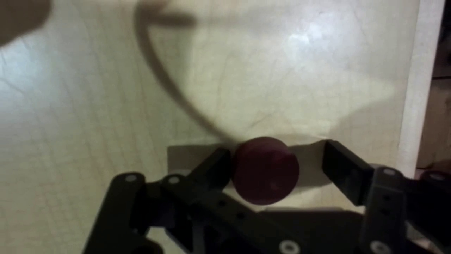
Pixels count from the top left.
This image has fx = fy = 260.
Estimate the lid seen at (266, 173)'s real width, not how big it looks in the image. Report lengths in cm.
3.8
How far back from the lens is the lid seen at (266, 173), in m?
0.144
